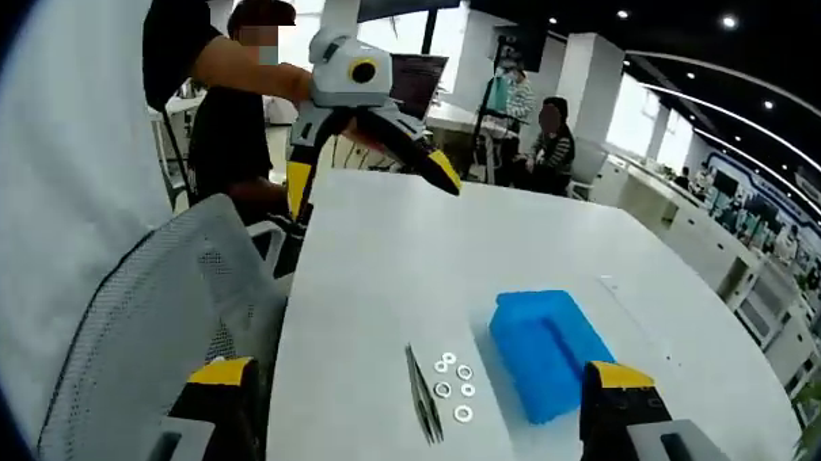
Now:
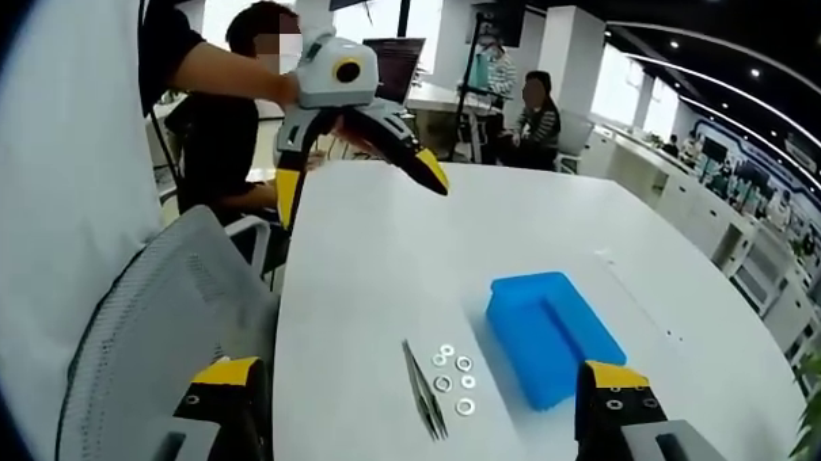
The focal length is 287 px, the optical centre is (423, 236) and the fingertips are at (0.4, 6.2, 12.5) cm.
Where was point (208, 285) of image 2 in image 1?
[216, 275]
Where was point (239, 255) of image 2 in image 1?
[251, 246]
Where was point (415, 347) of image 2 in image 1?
[418, 353]
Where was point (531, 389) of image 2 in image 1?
[529, 402]
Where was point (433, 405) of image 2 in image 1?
[431, 410]
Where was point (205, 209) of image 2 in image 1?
[223, 197]
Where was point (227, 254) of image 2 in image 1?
[238, 242]
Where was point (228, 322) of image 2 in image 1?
[234, 316]
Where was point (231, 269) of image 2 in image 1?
[241, 258]
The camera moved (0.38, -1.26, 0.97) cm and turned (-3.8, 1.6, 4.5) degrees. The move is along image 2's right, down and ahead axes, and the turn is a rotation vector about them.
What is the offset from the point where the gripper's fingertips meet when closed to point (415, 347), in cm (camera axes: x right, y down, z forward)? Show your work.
Same point in image 1: (418, 353)
Lens distortion: small
Without the rotation = (418, 353) rotated by (3.8, -1.6, -4.5) degrees = (418, 332)
Disparity in y = 332 - 347 = -15 px
Pixels from centre = 332 - 236 = 96 px
Depth = (focal length * move down - pixels from centre * move ahead) / disparity = (287 * (-1.26) - 96 * 0.97) / (-15) = (-361.62 - 93.12) / (-15) = -454.74 / (-15) = 30.3 cm
Right of the camera ~ -0.9 cm
Down from the camera ~ 12.5 cm
From the fingertips = (right, down, depth) - fingertips = (-0.9, 12.5, 30.3) - (0.4, 6.2, 12.5) = (-1.3, 6.3, 17.8) cm
If I closed now, would that point be between the fingertips? no
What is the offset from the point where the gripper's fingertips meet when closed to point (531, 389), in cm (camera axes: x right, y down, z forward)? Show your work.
Same point in image 1: (529, 402)
Lens distortion: too large to triangulate
Depth by eye ~ 25.5 cm
Right of the camera ~ 11.3 cm
Down from the camera ~ 16.2 cm
From the fingertips = (right, down, depth) - fingertips = (11.3, 16.2, 25.5) - (0.4, 6.2, 12.5) = (10.9, 10.0, 13.0) cm
If I closed now, would that point be between the fingertips? no
